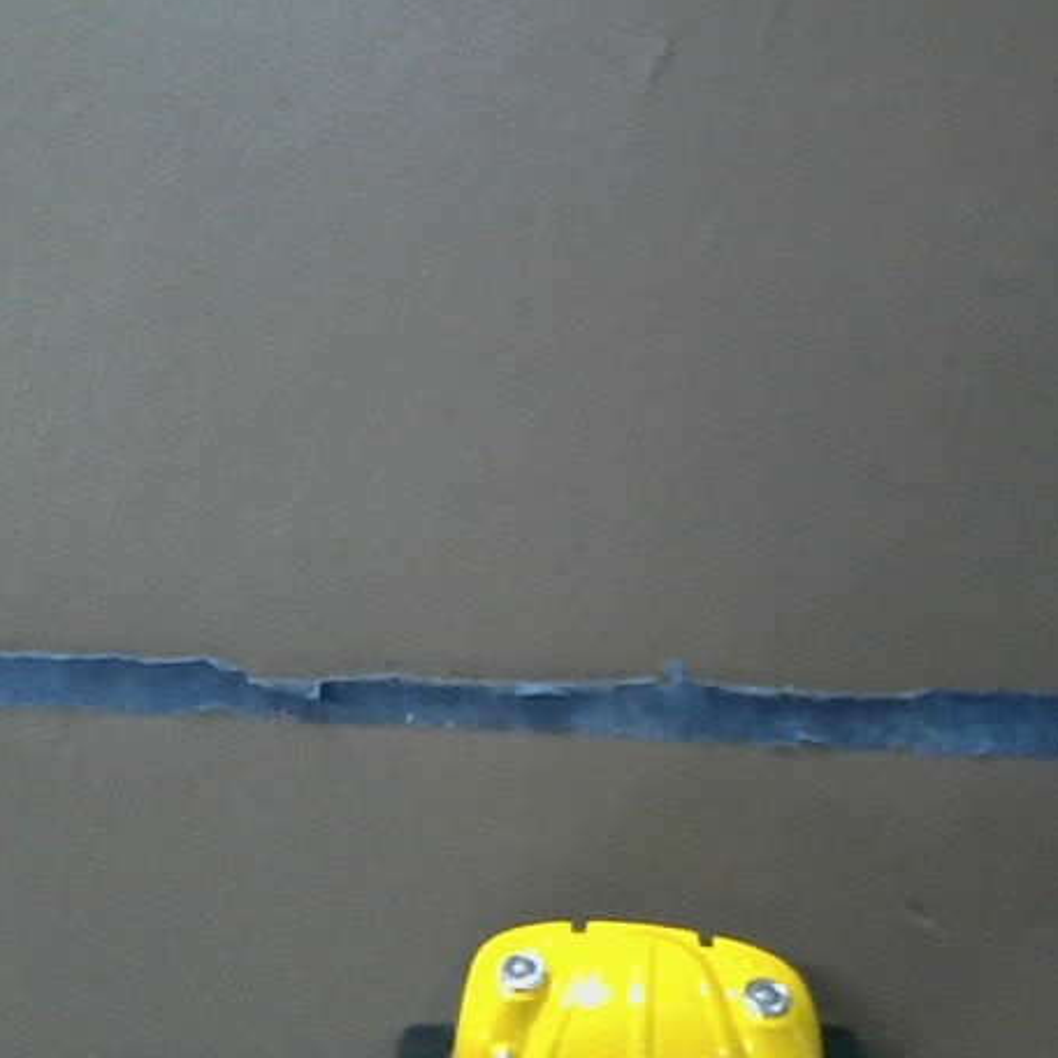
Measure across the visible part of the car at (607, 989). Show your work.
Physical span ≈ 4.4 cm
Opposite edges: (465, 989), (806, 989)
Span in the image = 806 − 465 = 341 px
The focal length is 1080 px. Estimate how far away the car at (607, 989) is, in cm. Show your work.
Distance from the camera = focal length × physical span / span in the image = 1080 × 4.4 / 341 = 13.9 cm
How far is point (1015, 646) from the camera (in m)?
0.160
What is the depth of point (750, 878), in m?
0.158
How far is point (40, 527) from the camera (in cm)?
17.3
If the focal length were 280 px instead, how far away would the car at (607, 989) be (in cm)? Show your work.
Distance from the camera = focal length × physical span / span in the image = 280 × 4.4 / 341 = 3.6 cm
